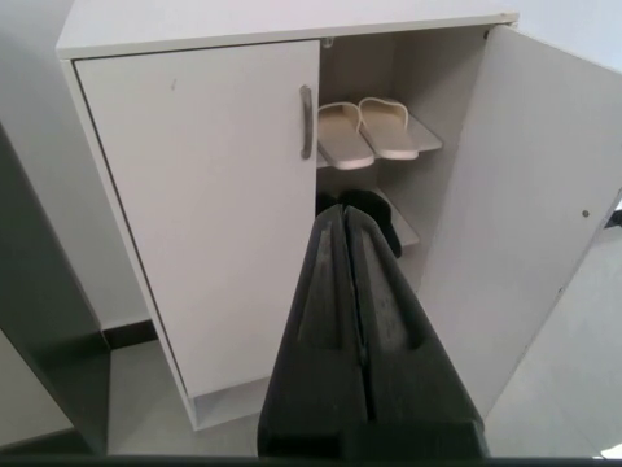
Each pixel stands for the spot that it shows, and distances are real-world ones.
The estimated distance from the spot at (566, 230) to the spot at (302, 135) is 29.3 cm.
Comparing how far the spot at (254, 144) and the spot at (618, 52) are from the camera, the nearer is the spot at (254, 144).
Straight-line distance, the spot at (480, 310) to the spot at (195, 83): 48.1 cm.
